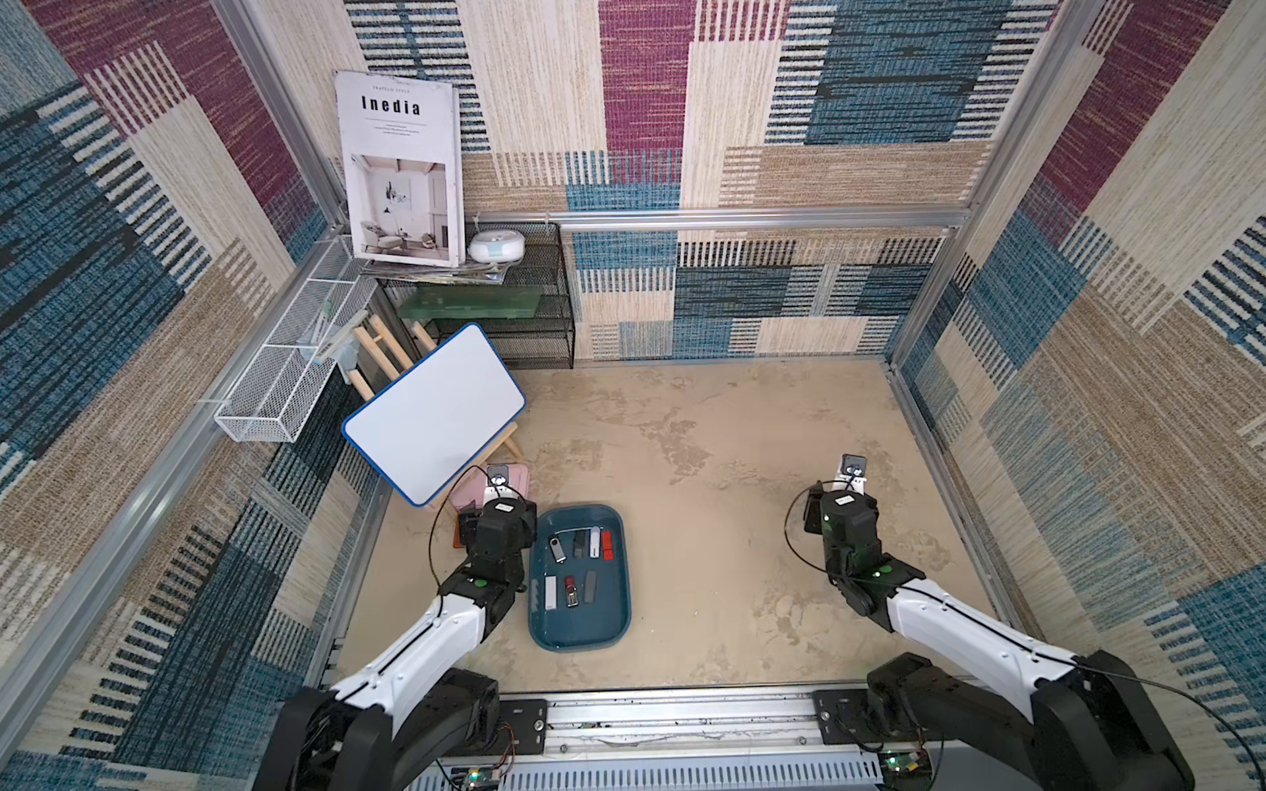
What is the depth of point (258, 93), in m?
0.76
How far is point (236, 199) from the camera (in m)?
0.72
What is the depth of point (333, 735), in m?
0.44
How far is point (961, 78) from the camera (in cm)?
79.9
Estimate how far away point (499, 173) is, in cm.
89.9
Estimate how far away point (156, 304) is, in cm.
59.3
